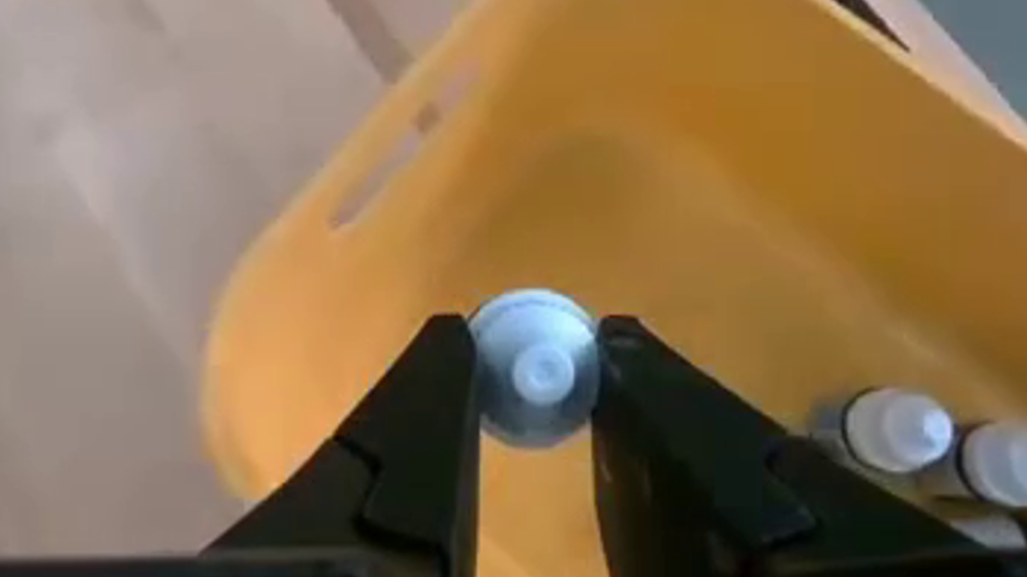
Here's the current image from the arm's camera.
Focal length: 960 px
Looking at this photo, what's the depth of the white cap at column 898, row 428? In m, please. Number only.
0.202
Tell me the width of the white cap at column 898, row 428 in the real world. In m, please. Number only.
0.023
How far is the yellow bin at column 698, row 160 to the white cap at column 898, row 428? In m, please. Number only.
0.082
